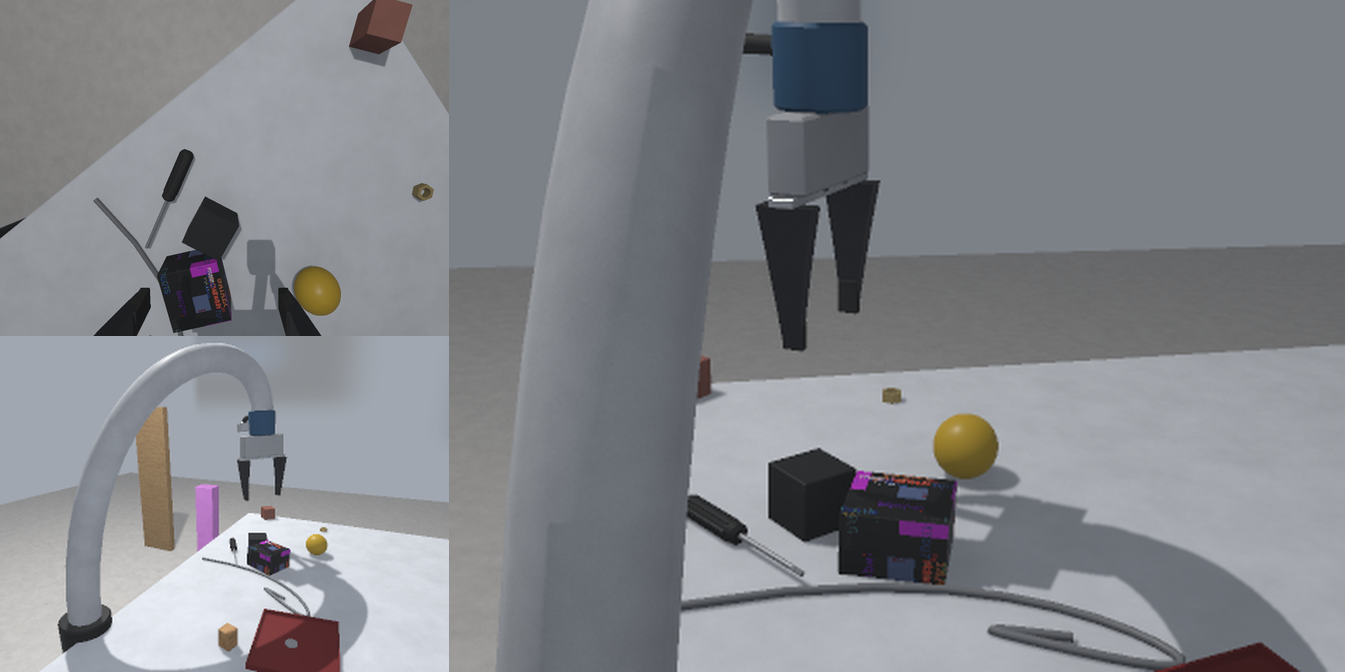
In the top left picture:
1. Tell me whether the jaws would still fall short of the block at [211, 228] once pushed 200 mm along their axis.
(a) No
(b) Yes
(a)
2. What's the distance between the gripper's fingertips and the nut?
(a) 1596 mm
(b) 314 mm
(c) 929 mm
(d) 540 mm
(b)
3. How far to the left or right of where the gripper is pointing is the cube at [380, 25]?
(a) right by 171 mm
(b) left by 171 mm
(a)
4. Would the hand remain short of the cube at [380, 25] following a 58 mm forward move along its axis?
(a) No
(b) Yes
(b)
